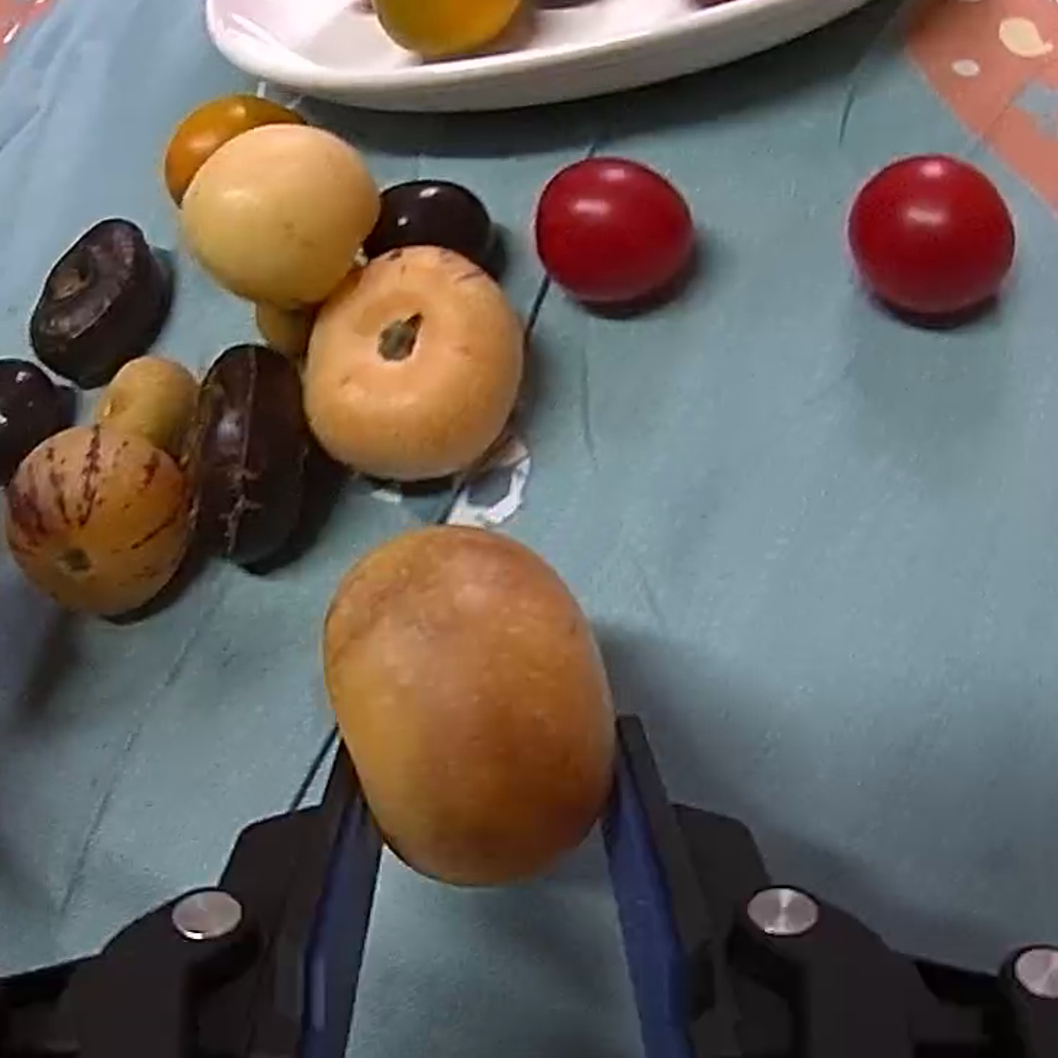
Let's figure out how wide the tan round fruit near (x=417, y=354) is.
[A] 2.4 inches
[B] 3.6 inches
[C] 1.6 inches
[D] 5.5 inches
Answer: C
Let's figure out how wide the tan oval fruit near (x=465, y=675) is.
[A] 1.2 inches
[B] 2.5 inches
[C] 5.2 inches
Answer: A
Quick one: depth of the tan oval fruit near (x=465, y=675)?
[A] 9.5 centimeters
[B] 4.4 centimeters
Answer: A
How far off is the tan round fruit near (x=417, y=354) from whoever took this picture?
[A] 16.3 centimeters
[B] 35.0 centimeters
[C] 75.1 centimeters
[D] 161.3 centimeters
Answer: A
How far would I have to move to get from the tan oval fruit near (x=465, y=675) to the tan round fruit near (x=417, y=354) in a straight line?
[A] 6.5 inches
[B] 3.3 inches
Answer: B
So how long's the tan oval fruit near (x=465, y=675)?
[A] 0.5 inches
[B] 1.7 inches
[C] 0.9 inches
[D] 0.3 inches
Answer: B
